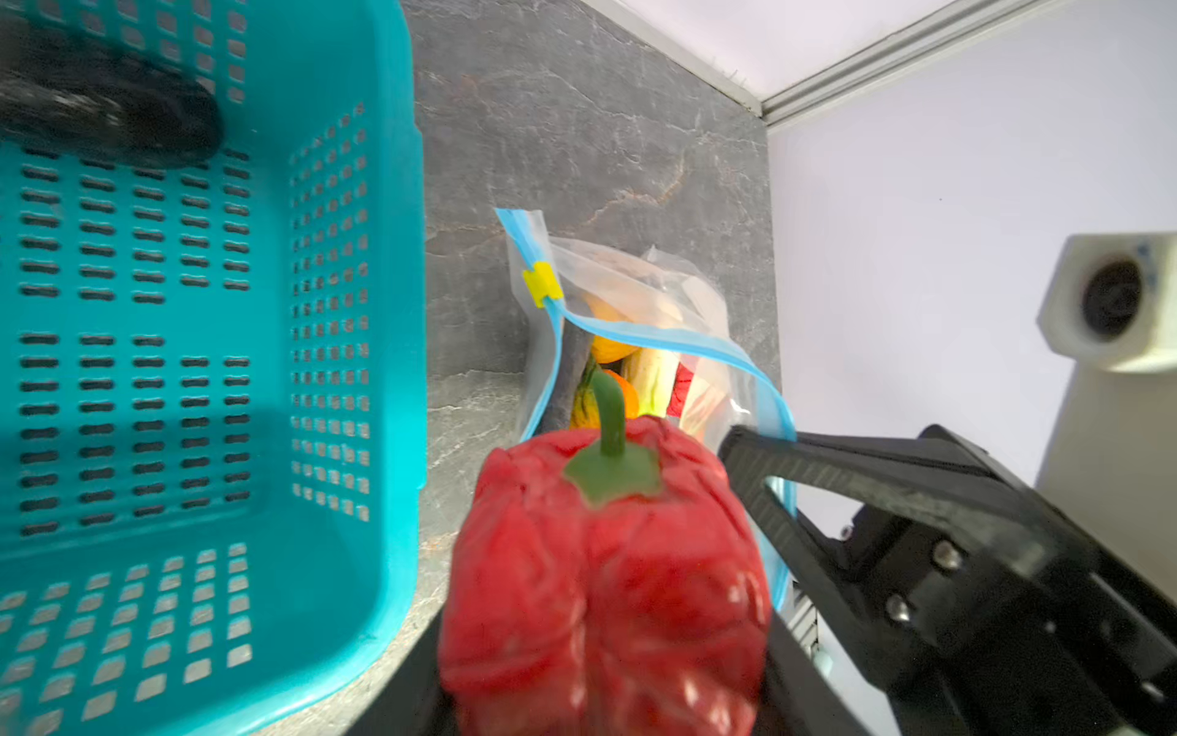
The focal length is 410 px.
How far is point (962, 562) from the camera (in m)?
0.11
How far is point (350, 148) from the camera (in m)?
0.18
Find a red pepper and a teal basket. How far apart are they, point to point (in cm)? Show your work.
Red pepper: pixel (607, 614), depth ≈ 6.1 cm
Teal basket: pixel (214, 297), depth ≈ 20.4 cm
Difference across the image ≈ 20.0 cm
Depth difference = 20.4 − 6.1 = 14.3 cm
Distance = √(difference across the image² + depth difference²) = √(20.0² + 14.3²) = 24.6 cm
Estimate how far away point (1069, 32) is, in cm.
43.0
